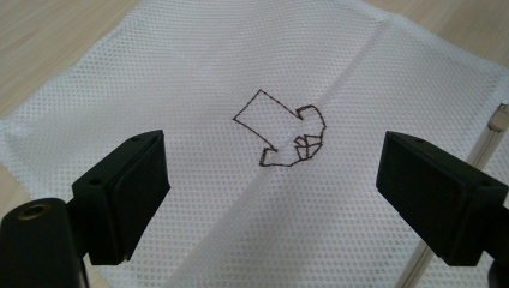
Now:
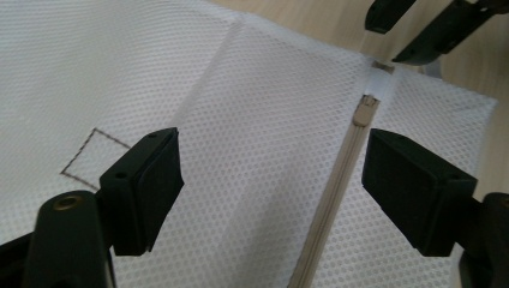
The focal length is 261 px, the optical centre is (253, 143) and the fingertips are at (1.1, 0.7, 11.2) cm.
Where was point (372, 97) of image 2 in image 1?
out of view
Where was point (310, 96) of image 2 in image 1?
[448, 95]
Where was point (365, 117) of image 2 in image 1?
[502, 123]
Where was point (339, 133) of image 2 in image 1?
[474, 132]
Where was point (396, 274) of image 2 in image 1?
out of view
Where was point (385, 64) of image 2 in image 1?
out of view
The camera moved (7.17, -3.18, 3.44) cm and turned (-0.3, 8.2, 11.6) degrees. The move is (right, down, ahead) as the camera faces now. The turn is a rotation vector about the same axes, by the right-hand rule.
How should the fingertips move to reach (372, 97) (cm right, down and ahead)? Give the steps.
Same point in image 1: out of view, so can't triangulate
Depth by eye: about 18.8 cm
Right of the camera = (x - centre x) * depth / focal length = (372 - 253) * 18.8 / 261 = 8.6 cm
Down from the camera = (y - centre y) * depth / focal length = (97 - 143) * 18.8 / 261 = -3.3 cm
Offset = (right, down, depth) - fingertips = (8.6, -3.3, 18.8) - (1.1, 0.7, 11.2) = (7.5, -4.0, 7.6) cm
Between the fingers? no
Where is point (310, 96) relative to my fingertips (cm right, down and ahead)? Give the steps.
Same point in image 1: (448, 95)
Lens distortion: small
Corrected for the turn = (448, 95) rotated by (0.3, -8.2, -11.6) degrees = (383, 66)
Shift in x = 383 - 310 = 73 px
Pixels from centre = 383 - 253 = 130 px
Depth = (focal length * move right - pixels from centre * move ahead) / shift = (261 * 7.17 - 130 * 3.44) / 73 = (1871.37 - 447.2) / 73 = 1424.17 / 73 = 19.5 cm
Right of the camera = (x - centre x) * depth / focal length = (310 - 253) * 19.5 / 261 = 4.3 cm
Down from the camera = (y - centre y) * depth / focal length = (96 - 143) * 19.5 / 261 = -3.5 cm
Offset = (right, down, depth) - fingertips = (4.3, -3.5, 19.5) - (1.1, 0.7, 11.2) = (3.2, -4.2, 8.3) cm
Between the fingers? no
